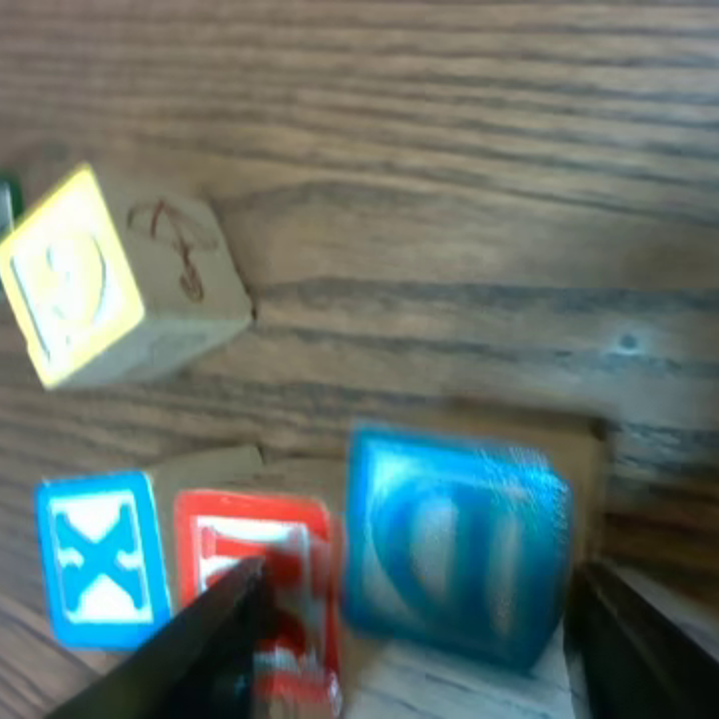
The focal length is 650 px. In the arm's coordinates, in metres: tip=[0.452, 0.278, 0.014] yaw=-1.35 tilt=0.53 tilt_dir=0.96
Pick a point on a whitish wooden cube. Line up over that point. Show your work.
Whitish wooden cube: at (112, 258)
Going straight down, the gripper lands at: (418, 594)
Error right in the image ~ -0.057 m
Error up in the image ~ 0.051 m
Image right, in the arm's axes = (cos(yaw), sin(yaw)) = (cos(-1.35), sin(-1.35)) = (0.219, -0.976)
Image up, in the arm's axes = (-sin(yaw), cos(yaw)) = (0.976, 0.219)
Move = error right * image right + error up * image up = -0.057 * (0.219, -0.976) + 0.051 * (0.976, 0.219) = (0.037, 0.067) m
Goal = tip + move = (0.452, 0.278) + (0.037, 0.067) = (0.489, 0.345) m
Distance to move = sqrt(0.037**2 + 0.067**2) = 0.077 m
Lined up before the move (within 0.02 m)? 0.077 >= 0.02, so no
